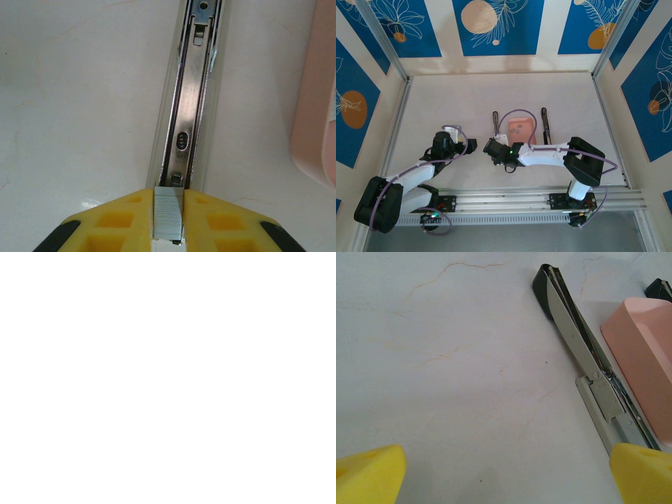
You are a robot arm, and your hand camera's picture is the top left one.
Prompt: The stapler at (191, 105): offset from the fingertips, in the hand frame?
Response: 1.1 cm right, then 3.5 cm up, then 2.8 cm forward.

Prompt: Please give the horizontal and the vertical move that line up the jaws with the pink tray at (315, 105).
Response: 6.7 cm right, then 3.8 cm up.

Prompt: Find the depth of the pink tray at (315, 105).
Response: 9.4 cm.

